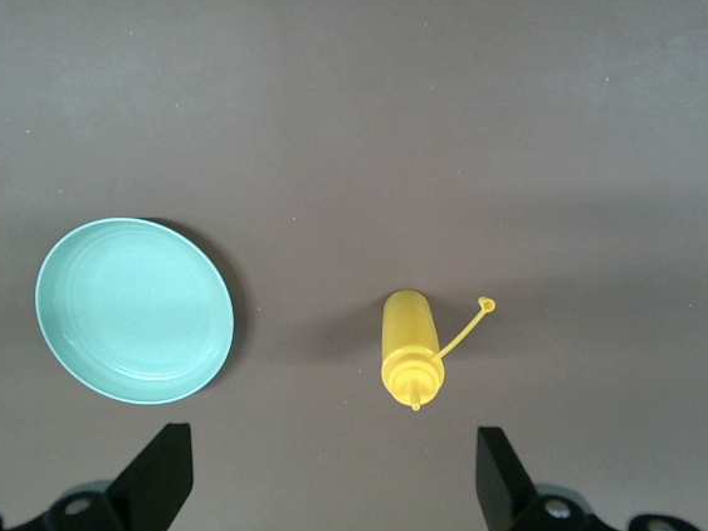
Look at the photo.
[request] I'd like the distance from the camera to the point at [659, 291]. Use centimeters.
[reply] 47.8
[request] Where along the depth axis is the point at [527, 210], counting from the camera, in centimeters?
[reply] 46.5
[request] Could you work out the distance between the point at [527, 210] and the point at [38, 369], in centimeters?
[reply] 54.7
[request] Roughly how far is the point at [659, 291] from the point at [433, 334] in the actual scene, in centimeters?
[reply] 25.5
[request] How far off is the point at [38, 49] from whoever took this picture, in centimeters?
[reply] 45.2
